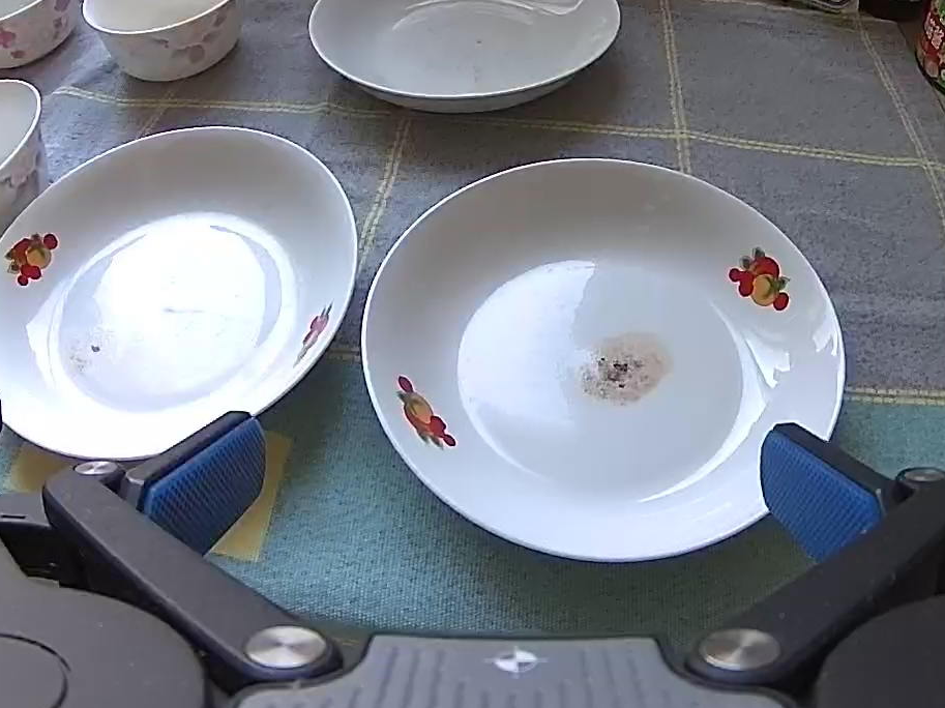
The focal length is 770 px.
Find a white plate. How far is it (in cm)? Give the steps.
Pixel: (572, 365)
Edge pixels: (363, 360), (843, 360)
Apparent span = 843 - 363 = 480 px
Actual span ≈ 17.8 cm
Distance from the camera = focal length * actual span / apparent span = 770 * 17.8 / 480 = 28.6 cm
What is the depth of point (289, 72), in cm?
44.4
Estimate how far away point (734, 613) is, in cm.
23.6
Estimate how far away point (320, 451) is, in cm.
27.7
